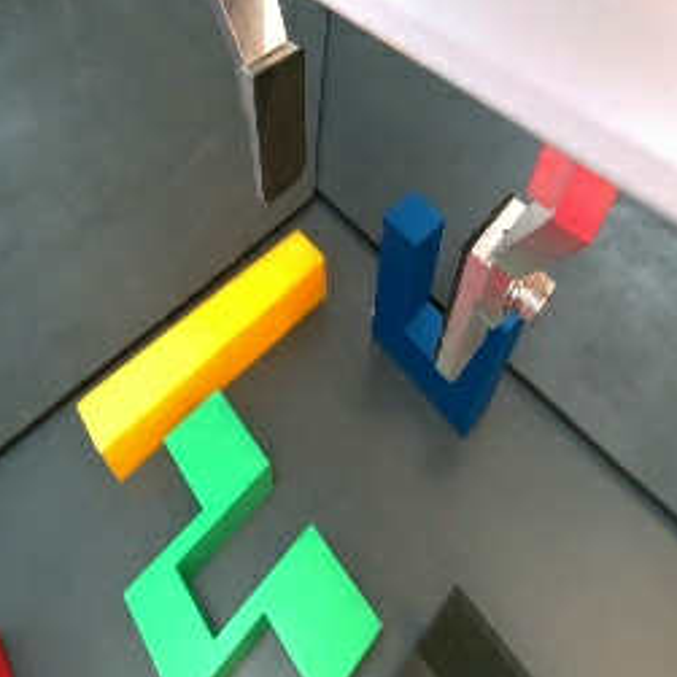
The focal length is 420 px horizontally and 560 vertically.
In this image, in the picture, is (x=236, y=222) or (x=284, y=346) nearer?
(x=284, y=346)

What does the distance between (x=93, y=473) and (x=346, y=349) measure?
0.669ft

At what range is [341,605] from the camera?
0.237 meters

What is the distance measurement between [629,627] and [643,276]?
175 millimetres

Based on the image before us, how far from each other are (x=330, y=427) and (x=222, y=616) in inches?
4.74

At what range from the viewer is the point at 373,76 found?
1.340 feet

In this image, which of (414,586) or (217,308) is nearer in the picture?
(414,586)

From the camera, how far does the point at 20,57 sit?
293 mm

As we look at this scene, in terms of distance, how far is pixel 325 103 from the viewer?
1.435ft

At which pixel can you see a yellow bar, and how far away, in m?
(211, 343), 0.309 m

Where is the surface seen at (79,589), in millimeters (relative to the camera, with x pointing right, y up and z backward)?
(-165, -120, -264)

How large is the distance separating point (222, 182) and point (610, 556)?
373 millimetres

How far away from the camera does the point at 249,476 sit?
0.271m

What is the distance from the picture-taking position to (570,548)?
0.933 ft

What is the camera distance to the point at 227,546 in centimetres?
27.9

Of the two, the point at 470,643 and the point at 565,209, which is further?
the point at 470,643

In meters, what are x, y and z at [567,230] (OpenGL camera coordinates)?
(0.050, 0.018, -0.092)

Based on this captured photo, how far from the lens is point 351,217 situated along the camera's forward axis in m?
0.418
